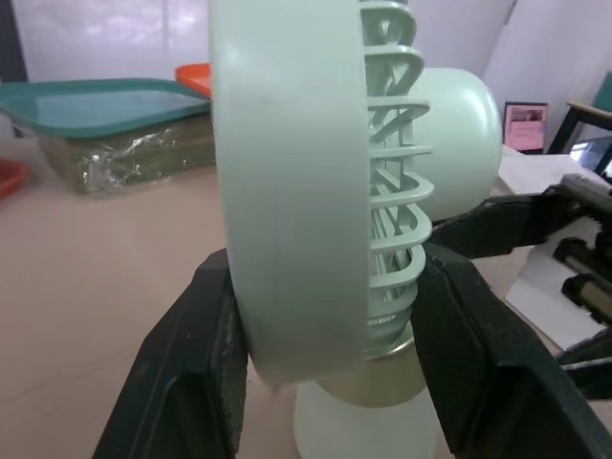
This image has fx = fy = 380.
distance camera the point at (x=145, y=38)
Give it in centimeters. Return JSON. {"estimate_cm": 64.4}
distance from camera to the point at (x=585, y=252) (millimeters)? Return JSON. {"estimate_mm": 152}
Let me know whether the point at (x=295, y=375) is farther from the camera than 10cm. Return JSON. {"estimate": false}
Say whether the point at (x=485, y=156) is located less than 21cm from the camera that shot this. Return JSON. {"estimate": true}
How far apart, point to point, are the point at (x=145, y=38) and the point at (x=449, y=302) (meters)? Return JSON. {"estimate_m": 0.735}
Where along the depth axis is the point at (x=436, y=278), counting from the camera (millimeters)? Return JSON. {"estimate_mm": 75}
